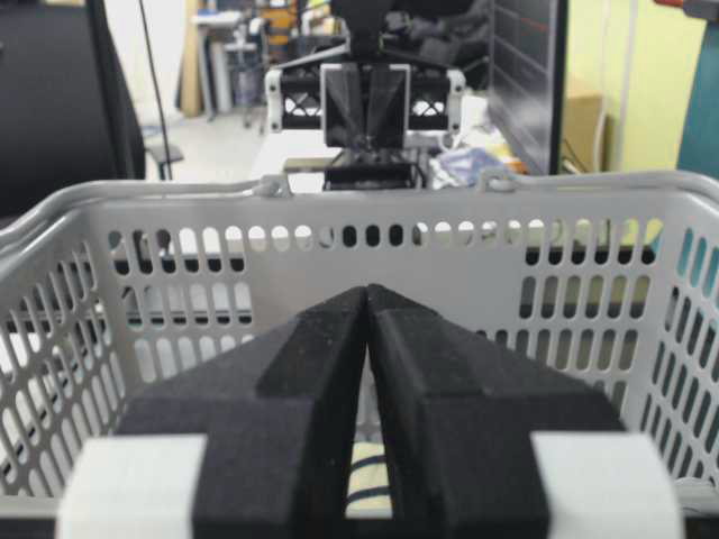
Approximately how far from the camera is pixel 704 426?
374 millimetres

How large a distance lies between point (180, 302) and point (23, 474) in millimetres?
132

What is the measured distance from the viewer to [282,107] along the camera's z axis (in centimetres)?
49.2

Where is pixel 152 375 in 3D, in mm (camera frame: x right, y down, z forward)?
(-126, 60, 455)

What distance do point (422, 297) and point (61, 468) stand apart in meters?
0.217

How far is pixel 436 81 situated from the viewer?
1.567ft

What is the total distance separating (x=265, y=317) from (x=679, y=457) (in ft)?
0.809

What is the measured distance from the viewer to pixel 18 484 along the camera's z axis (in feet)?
1.075

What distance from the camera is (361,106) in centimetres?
46.4

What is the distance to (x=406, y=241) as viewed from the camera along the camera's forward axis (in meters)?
0.422

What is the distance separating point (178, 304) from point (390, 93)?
186mm

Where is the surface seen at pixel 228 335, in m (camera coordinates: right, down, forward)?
(-0.078, 0.034, 0.453)

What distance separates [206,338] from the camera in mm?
436

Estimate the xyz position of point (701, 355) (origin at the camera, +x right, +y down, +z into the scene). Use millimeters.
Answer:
(178, 39, 374)

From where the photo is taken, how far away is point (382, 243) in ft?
1.386

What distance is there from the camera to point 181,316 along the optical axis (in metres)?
0.439

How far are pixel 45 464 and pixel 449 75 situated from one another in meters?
0.332
